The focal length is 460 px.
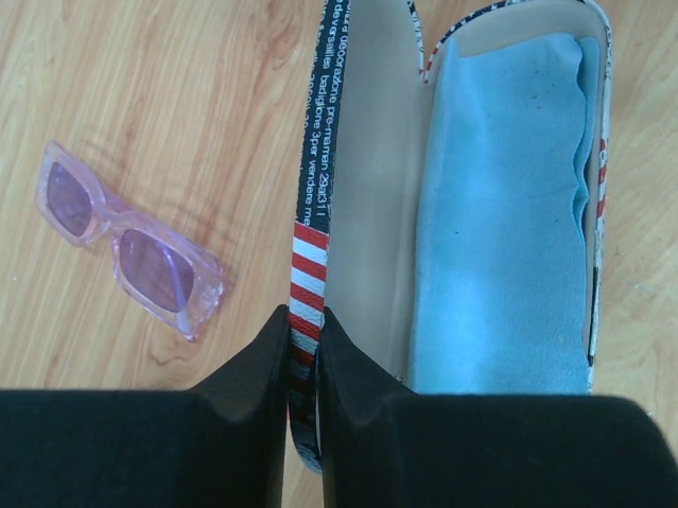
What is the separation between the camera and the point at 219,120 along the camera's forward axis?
0.245 meters

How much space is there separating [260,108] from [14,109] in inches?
7.89

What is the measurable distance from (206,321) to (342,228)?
12.6 cm

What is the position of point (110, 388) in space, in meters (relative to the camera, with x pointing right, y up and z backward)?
(-0.130, -0.077, -0.250)

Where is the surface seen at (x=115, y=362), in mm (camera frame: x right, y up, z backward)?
(-128, -62, -251)

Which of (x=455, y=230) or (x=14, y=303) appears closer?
(x=455, y=230)

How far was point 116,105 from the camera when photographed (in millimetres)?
272

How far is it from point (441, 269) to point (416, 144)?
0.046 metres

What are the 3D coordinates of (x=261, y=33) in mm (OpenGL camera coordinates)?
(-42, 117, -241)

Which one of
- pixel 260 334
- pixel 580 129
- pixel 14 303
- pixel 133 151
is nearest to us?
pixel 260 334

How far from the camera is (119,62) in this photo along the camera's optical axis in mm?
275

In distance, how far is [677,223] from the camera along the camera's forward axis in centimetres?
17.3

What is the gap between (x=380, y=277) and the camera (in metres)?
0.155

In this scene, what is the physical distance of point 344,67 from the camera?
0.123 metres

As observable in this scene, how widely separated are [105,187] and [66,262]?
2.58 inches

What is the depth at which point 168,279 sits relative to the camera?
217mm

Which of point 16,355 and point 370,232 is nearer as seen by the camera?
point 370,232

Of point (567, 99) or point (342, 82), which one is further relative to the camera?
point (567, 99)

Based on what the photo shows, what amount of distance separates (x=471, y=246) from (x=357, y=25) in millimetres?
79

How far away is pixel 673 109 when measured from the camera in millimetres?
177

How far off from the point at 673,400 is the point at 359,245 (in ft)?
0.409

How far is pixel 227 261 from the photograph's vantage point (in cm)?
23.3

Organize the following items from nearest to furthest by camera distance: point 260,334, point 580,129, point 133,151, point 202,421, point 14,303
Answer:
1. point 202,421
2. point 260,334
3. point 580,129
4. point 133,151
5. point 14,303
